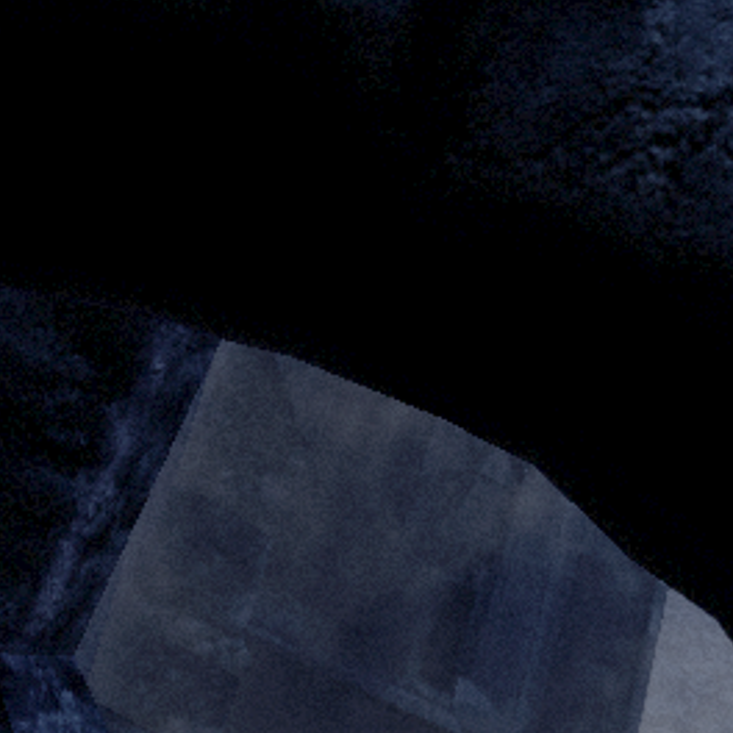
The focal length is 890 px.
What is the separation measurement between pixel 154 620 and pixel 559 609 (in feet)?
18.8

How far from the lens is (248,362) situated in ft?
29.4

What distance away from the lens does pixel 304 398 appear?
38.0ft

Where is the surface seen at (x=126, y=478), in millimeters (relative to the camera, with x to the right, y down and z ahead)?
(-670, 294, 2489)

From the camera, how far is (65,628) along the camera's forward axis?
2.47m

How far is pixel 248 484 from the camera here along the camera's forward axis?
347 inches

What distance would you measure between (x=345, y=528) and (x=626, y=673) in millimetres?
3642

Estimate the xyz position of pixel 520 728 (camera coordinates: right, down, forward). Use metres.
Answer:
(1.71, 4.09, 11.71)

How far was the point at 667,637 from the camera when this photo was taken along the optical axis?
90.6ft

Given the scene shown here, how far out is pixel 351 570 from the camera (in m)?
11.0

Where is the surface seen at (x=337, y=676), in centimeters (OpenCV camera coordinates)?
(-38, 314, 1018)

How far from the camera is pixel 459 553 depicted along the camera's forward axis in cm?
973

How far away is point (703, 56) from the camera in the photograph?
64 cm

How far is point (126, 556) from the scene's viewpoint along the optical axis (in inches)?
313
